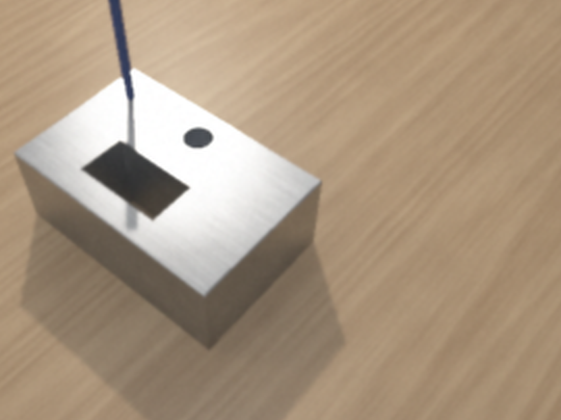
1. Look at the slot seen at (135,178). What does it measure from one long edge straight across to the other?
About 0.02 meters
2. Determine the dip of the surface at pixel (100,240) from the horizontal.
About 90 degrees
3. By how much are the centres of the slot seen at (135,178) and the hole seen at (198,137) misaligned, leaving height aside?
About 0.03 meters
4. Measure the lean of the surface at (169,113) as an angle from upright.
About 90 degrees
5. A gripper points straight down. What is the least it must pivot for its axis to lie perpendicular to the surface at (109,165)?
About 90 degrees
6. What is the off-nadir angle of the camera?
About 39 degrees
